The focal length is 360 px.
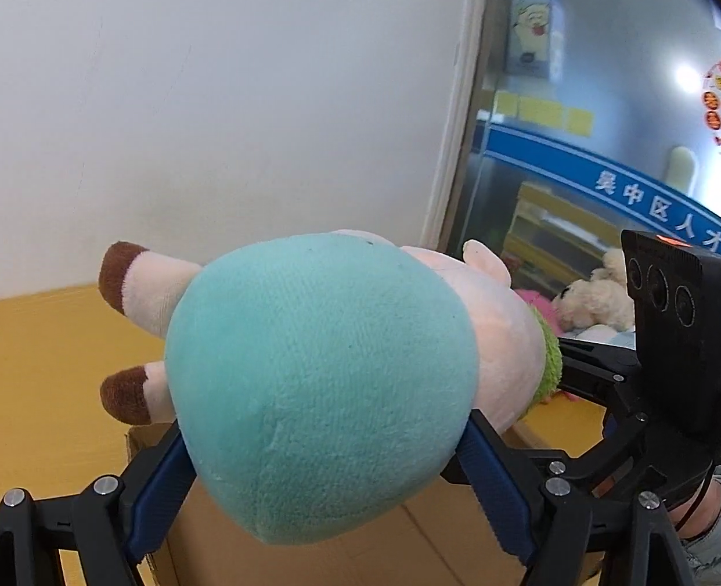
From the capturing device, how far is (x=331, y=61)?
0.65 meters

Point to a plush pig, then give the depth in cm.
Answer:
(322, 392), 8.0 cm

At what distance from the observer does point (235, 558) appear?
0.26m

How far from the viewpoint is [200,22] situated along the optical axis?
19.15 inches

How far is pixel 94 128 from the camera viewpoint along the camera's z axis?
1.573 feet

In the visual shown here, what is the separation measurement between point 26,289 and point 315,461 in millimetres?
835

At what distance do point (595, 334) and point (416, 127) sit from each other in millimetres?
638

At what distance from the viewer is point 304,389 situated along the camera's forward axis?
0.08 metres

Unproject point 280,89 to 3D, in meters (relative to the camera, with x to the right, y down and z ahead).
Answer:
(-0.155, -0.420, 0.635)

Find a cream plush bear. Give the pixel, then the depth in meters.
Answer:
(595, 299), 0.578 meters

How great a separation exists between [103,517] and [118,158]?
70.0 centimetres

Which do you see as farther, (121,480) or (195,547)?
(195,547)

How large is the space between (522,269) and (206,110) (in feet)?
2.88

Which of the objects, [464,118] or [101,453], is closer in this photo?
[101,453]

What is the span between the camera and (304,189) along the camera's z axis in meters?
0.78

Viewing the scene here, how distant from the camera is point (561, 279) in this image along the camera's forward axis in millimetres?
832

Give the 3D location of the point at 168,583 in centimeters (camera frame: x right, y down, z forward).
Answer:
(-16.4, 25.6, 20.1)

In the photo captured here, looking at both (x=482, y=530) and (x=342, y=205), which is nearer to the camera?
(x=482, y=530)

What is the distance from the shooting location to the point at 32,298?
0.52m
